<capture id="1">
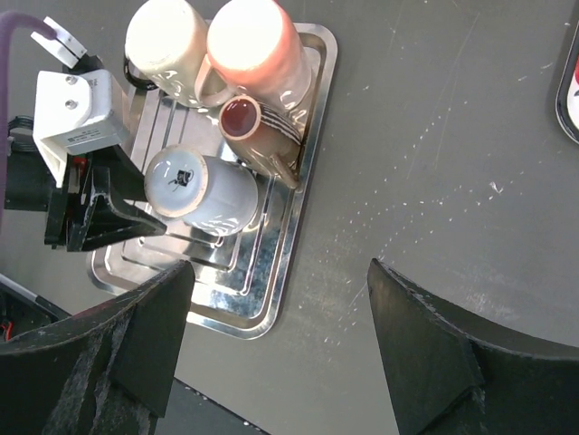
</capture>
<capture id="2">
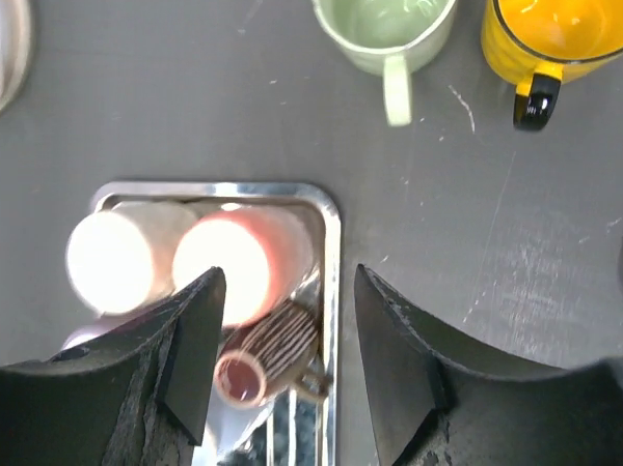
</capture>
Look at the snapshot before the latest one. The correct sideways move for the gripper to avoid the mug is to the right.
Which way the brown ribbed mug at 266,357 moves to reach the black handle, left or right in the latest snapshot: right.
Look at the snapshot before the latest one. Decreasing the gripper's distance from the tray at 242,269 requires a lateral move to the left.
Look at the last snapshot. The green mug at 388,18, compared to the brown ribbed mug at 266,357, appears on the right side in the image.
